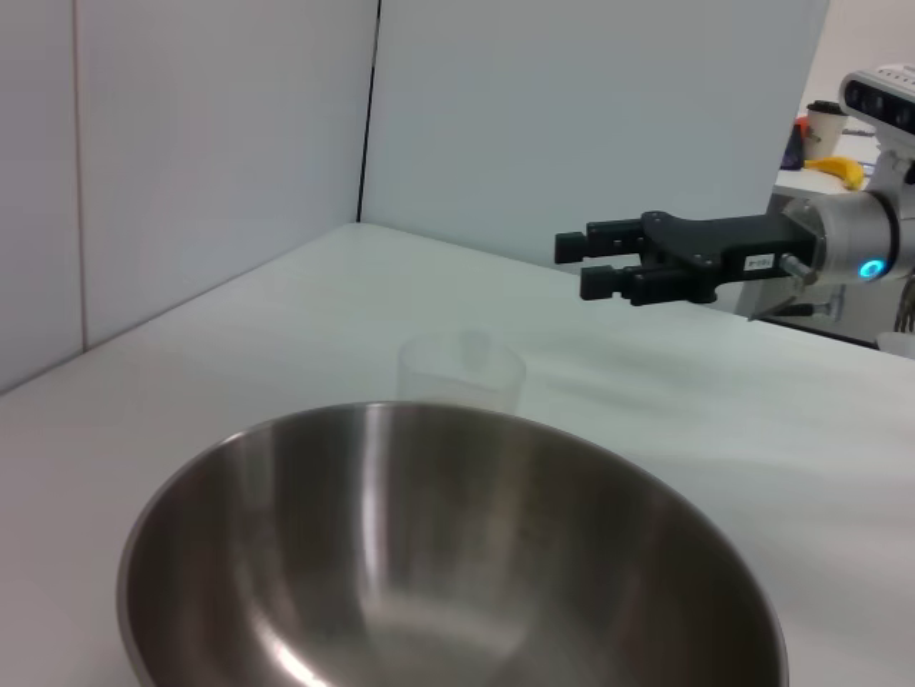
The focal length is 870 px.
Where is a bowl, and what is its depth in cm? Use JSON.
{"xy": [376, 544], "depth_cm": 39.2}
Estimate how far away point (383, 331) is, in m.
0.68
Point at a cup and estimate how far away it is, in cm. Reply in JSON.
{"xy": [827, 120], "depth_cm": 177.5}
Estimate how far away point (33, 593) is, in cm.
38.2
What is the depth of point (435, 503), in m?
0.40
